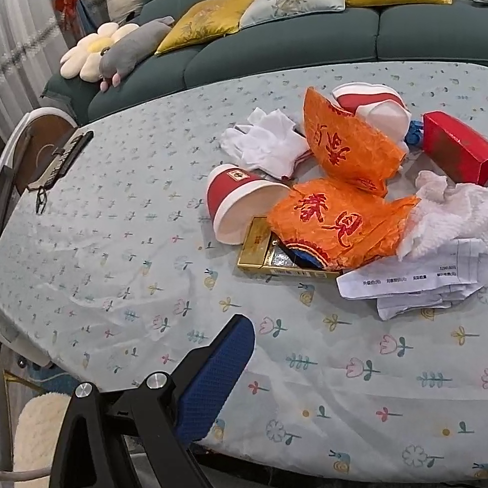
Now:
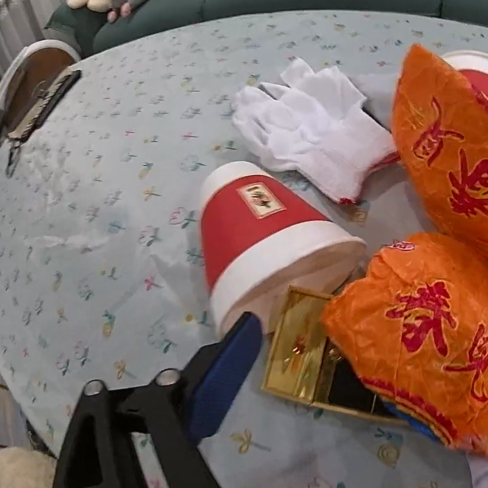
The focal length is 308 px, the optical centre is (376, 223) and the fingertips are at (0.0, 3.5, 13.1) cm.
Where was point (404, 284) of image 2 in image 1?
[303, 196]
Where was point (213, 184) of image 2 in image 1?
[212, 175]
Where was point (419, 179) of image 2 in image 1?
[317, 155]
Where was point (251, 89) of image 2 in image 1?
[230, 130]
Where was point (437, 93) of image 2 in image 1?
[316, 109]
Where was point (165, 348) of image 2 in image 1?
[185, 267]
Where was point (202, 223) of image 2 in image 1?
[207, 200]
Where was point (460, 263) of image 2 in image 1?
[337, 187]
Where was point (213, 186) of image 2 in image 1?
[212, 176]
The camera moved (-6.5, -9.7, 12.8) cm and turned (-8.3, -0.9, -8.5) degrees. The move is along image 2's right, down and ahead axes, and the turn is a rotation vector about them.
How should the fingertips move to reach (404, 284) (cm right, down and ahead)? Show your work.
In image 1: (303, 196)
Lens distortion: small
With the camera's turn undone = (303, 196) rotated by (8.3, 0.9, 8.5) degrees = (314, 140)
Disparity in y = 140 − 284 = -144 px
Pixels from centre = 140 − 223 = -83 px
Depth = (focal length × move down − pixels from centre × move ahead) ÷ disparity = (308 × (-9.7) − (-83) × 12.8) ÷ (-144) = (-2987.6 − (-1062.4)) ÷ (-144) = -1925.2 ÷ (-144) = 13.4 cm
Right of the camera = (x − centre x) × depth ÷ focal length = (404 − 376) × 13.4 ÷ 308 = 1.2 cm
Down from the camera = (y − centre y) × depth ÷ focal length = (284 − 223) × 13.4 ÷ 308 = 2.7 cm
From the fingertips = (right, down, depth) − fingertips = (1.2, 2.7, 13.4) − (0.0, 3.5, 13.1) = (1.2, -0.8, 0.3) cm
Would closing now pinch that exact spot? maybe
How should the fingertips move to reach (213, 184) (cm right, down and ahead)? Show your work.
In image 1: (212, 175)
Lens distortion: too large to triangulate
Depth ≈ 15.6 cm
Right of the camera ≈ -9.3 cm
Down from the camera ≈ -2.2 cm
From the fingertips = (right, down, depth) − fingertips = (-9.3, -2.2, 15.6) − (0.0, 3.5, 13.1) = (-9.3, -5.7, 2.5) cm
Would closing now pinch that exact spot? no
